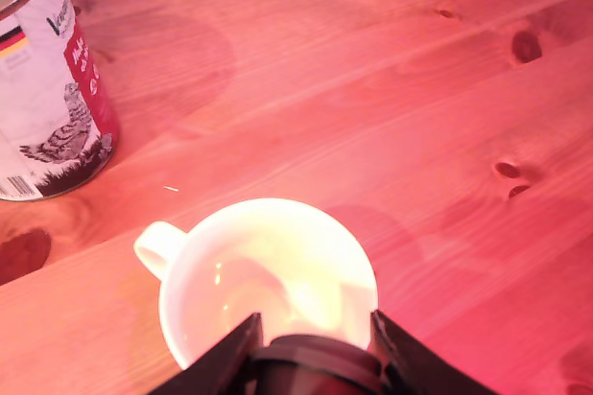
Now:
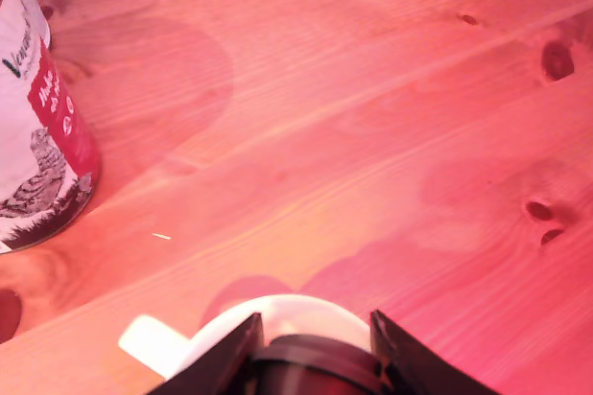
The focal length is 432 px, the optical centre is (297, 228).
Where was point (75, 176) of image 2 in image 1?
[98, 133]
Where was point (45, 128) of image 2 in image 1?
[76, 84]
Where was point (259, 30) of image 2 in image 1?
[258, 23]
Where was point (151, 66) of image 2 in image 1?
[163, 53]
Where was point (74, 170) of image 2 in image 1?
[98, 127]
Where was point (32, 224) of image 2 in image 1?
[61, 172]
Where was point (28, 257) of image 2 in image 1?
[56, 204]
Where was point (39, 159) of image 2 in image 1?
[70, 110]
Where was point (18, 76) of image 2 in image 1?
[57, 34]
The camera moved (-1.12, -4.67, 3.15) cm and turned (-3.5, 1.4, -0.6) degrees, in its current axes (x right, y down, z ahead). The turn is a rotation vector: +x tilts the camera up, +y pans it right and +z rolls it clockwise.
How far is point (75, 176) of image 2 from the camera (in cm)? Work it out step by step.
In image 1: (98, 133)
Lens distortion: small
With the camera's turn undone = (98, 133) rotated by (3.5, -1.4, 0.6) degrees = (83, 101)
Disparity in y = 101 - 176 = -75 px
Pixels from centre = 101 - 228 = -127 px
Depth = (focal length * move down - pixels from centre * move ahead) / disparity = (432 * (-4.67) - (-127) * 3.15) / (-75) = (-2017.44 - (-400.05)) / (-75) = -1617.39 / (-75) = 21.6 cm
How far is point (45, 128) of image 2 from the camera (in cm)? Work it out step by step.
In image 1: (76, 84)
Lens distortion: small
With the camera's turn undone = (76, 84) rotated by (3.5, -1.4, 0.6) degrees = (59, 49)
Disparity in y = 49 - 128 = -79 px
Pixels from centre = 49 - 228 = -179 px
Depth = (focal length * move down - pixels from centre * move ahead) / disparity = (432 * (-4.67) - (-179) * 3.15) / (-79) = (-2017.44 - (-563.85)) / (-79) = -1453.59 / (-79) = 18.4 cm
